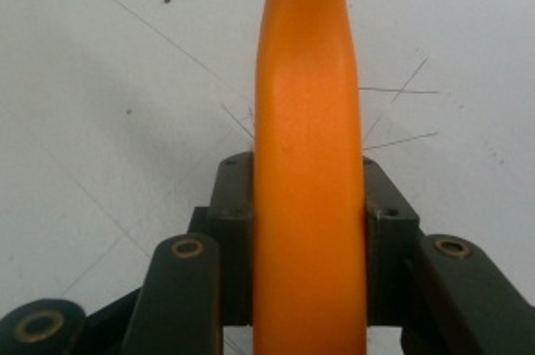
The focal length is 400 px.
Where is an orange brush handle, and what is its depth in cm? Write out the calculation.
Position in the image: (310, 244)
Edges: (255, 162), (361, 162)
Apparent size = 361 - 255 = 106 px
Actual size ≈ 2.2 cm
Distance = focal length · actual size / apparent size = 400 · 2.2 / 106 = 8.3 cm
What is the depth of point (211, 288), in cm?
6.1
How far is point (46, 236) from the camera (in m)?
0.191
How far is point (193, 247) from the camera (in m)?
0.074
